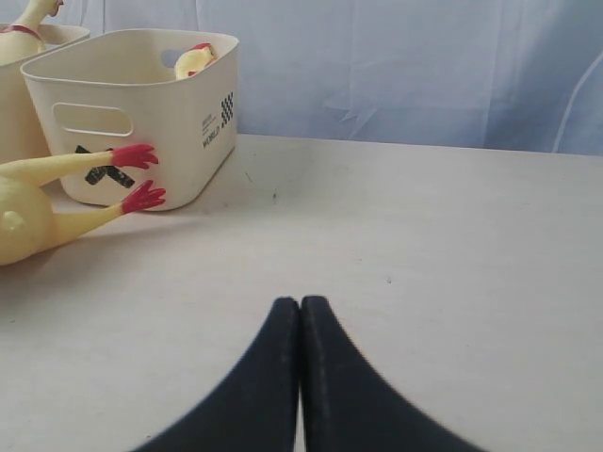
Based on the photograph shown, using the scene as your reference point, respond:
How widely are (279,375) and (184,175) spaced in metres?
0.427

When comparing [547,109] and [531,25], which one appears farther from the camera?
[547,109]

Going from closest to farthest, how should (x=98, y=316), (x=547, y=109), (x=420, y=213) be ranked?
(x=98, y=316) < (x=420, y=213) < (x=547, y=109)

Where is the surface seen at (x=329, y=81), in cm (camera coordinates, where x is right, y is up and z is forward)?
(4.6, 19.8, 73.5)

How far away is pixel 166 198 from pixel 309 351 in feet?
1.380

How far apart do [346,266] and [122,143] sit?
244 mm

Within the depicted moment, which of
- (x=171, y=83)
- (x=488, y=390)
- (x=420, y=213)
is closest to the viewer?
(x=488, y=390)

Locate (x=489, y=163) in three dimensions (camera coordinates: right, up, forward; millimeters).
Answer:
(248, 57, 614)

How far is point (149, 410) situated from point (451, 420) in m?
0.191

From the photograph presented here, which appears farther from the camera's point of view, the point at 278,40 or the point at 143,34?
the point at 278,40

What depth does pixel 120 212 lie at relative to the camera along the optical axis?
17.84 inches

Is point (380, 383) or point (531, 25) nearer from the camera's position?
point (380, 383)

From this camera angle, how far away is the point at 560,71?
2.155 feet

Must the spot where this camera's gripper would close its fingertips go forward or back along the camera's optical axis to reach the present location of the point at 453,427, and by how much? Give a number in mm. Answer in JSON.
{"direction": "forward", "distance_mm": 171}

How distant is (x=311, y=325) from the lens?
0.098 meters

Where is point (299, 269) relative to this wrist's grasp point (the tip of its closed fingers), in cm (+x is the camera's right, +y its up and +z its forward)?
(-0.1, -2.5, 29.8)

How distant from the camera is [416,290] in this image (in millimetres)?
398

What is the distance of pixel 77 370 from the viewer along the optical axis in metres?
0.322

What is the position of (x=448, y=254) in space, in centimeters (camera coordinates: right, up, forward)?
(14.1, -4.6, 44.2)

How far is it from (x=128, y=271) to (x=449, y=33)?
536 millimetres

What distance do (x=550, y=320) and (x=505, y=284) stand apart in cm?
4.6

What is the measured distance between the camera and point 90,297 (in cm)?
38.4

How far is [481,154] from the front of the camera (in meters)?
0.636

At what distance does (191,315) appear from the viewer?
1.204 feet

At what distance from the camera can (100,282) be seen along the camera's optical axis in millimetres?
400

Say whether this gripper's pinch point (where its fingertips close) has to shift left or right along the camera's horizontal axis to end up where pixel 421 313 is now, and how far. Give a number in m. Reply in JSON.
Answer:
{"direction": "right", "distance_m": 0.098}

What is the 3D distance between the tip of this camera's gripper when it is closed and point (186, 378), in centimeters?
22.9
